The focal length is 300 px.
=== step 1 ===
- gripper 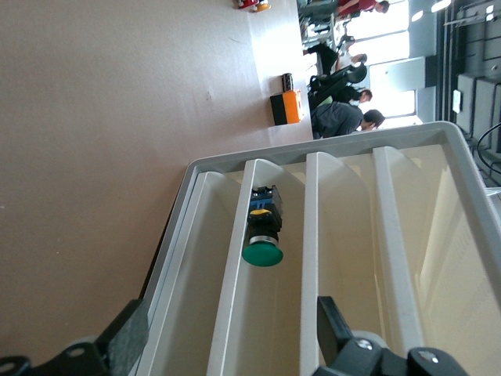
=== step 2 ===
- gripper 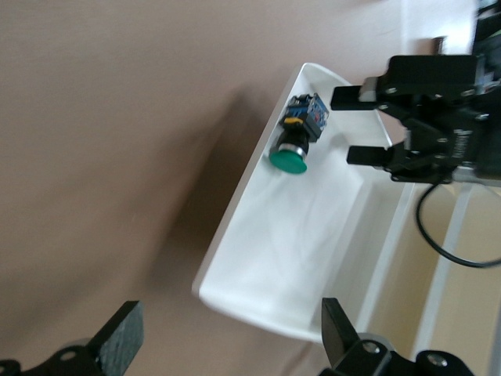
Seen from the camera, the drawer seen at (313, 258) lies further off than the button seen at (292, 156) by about 10.3 cm.
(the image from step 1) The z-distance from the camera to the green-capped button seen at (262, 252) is 28.5 cm.
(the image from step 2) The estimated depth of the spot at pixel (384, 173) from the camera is 43.7 cm.
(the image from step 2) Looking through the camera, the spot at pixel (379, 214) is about 42.2 cm away.
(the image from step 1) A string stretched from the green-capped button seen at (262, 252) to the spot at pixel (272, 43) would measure 74.1 cm.
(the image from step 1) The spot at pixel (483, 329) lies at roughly 20.3 cm from the camera.
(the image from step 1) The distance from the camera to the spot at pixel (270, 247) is 28.2 cm.
